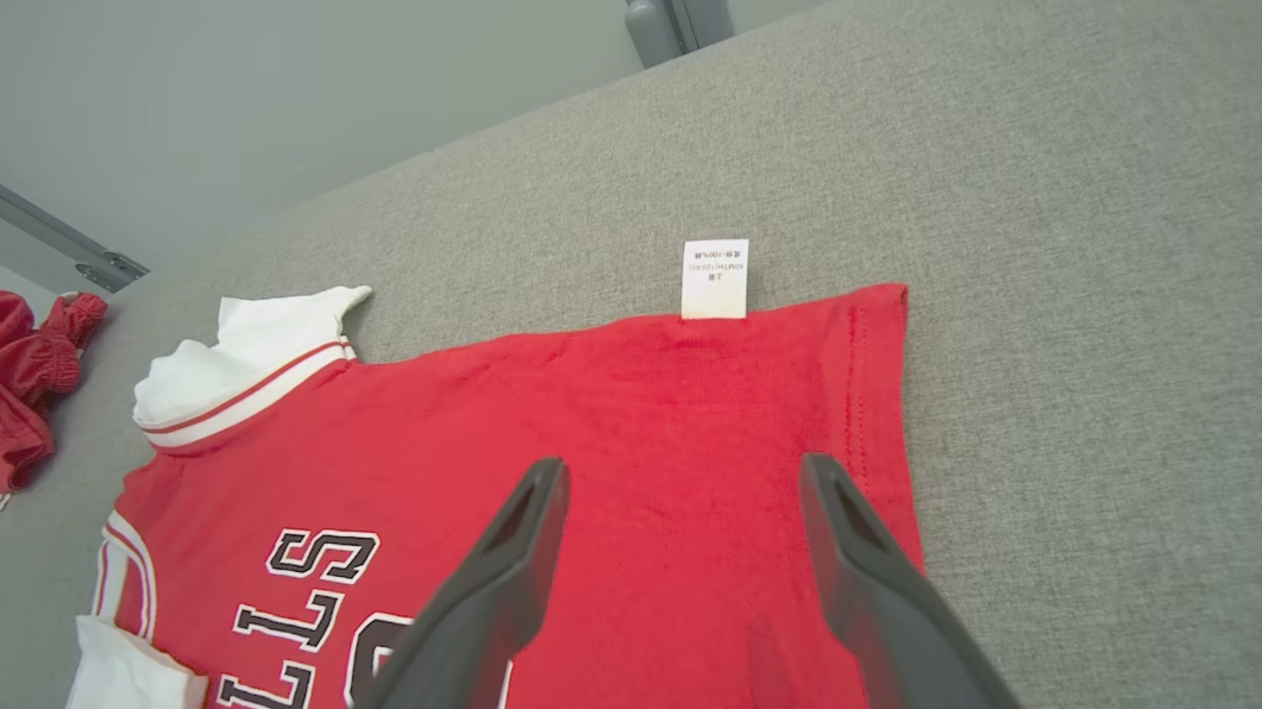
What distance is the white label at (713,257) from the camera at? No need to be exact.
roughly 23 cm
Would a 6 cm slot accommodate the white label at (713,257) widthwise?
yes
